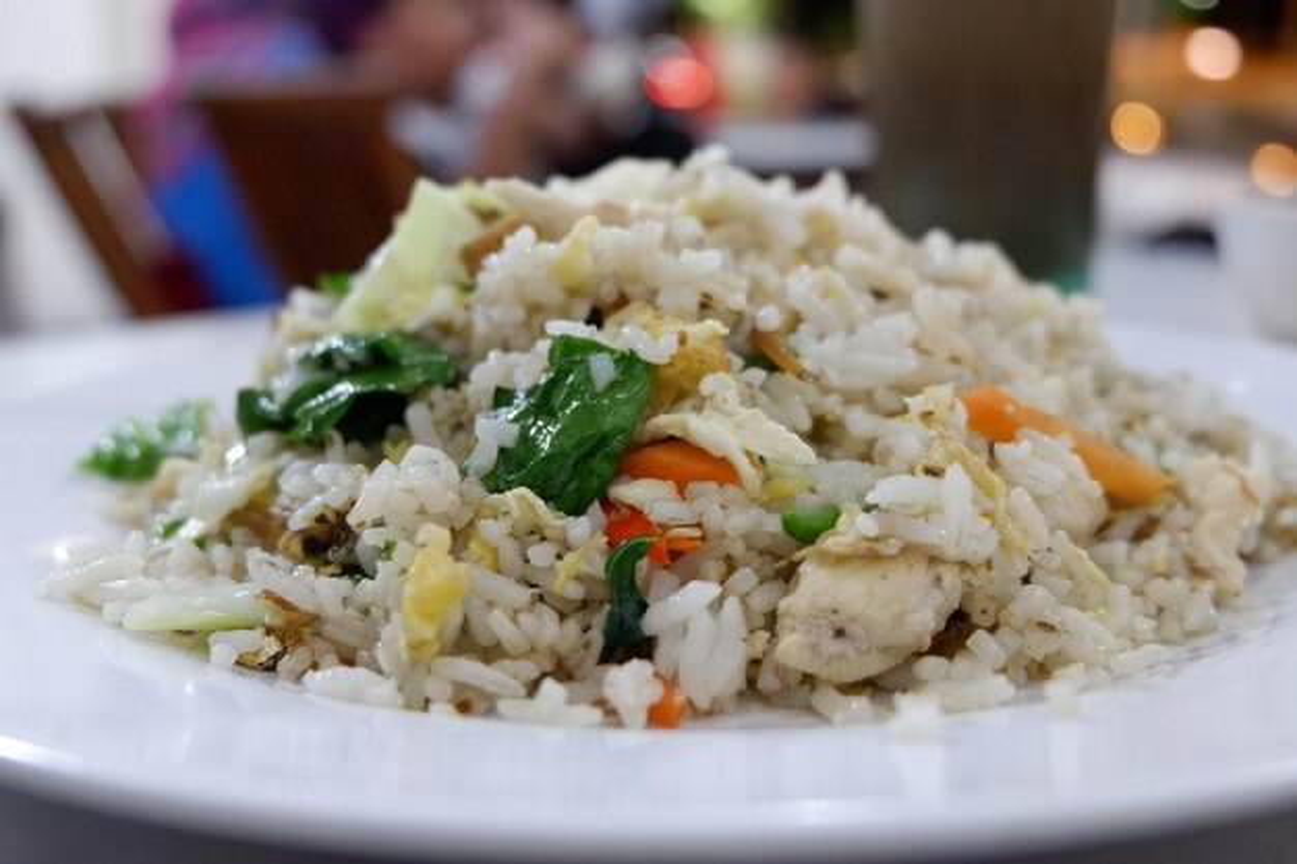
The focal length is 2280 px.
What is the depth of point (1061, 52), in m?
0.620
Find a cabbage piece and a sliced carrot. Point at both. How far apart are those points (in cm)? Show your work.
Cabbage piece: at (413, 262), depth ≈ 44.1 cm
Sliced carrot: at (1084, 444), depth ≈ 40.9 cm
Gap across the image ≈ 12.9 cm
Depth gap = 44.1 - 40.9 = 3.2 cm
Straight-line distance = √(gap across the image² + depth gap²) = √(12.9² + 3.2²) = 13.3 cm
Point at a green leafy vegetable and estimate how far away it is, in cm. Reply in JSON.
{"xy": [344, 388], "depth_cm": 41.8}
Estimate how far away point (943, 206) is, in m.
0.637
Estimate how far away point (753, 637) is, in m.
0.362
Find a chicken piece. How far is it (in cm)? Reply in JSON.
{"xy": [865, 612], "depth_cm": 35.4}
